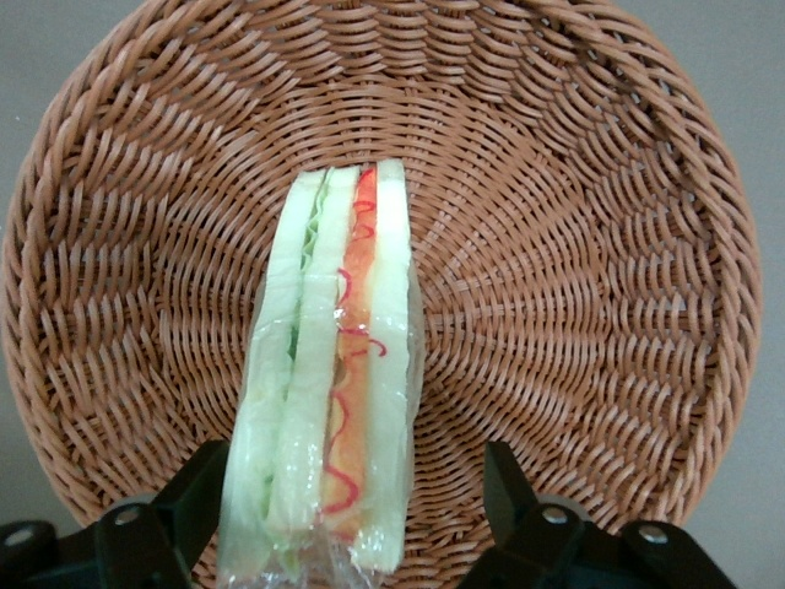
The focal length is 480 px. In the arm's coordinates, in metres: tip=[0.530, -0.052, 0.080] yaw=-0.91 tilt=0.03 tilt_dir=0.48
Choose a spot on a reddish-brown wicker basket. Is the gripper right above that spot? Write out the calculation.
Reddish-brown wicker basket: pixel (577, 270)
Spot straight below the gripper: (360, 453)
Gap right in the image ≈ 0.098 m
Gap up in the image ≈ 0.057 m
Image right, in the arm's axes = (cos(yaw), sin(yaw)) = (cos(-0.91), sin(-0.91)) = (0.614, -0.790)
Image up, in the arm's axes = (-sin(yaw), cos(yaw)) = (0.790, 0.614)
Move = gap right · image right + gap up · image up = 0.098 · (0.614, -0.790) + 0.057 · (0.790, 0.614) = (0.105, -0.042) m
Target = tip + move = (0.530, -0.052) + (0.105, -0.042) = (0.635, -0.094) m
Length of the move = √(0.105² + (-0.042)²) = 0.113 m
Lined up (within 0.02 m)? 0.113 ≥ 0.02, so no
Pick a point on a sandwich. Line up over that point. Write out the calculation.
Sandwich: pixel (334, 381)
Spot straight below the gripper: (360, 453)
Gap right in the image ≈ -0.005 m
Gap up in the image ≈ 0.032 m
Image right, in the arm's axes = (cos(yaw), sin(yaw)) = (cos(-0.91), sin(-0.91)) = (0.614, -0.790)
Image up, in the arm's axes = (-sin(yaw), cos(yaw)) = (0.790, 0.614)
Move = gap right · image right + gap up · image up = -0.005 · (0.614, -0.790) + 0.032 · (0.790, 0.614) = (0.022, 0.024) m
Target = tip + move = (0.530, -0.052) + (0.022, 0.024) = (0.552, -0.028) m
Length of the move = √(0.022² + 0.024²) = 0.033 m
Lined up already (within 0.02 m)? 0.033 ≥ 0.02, so no
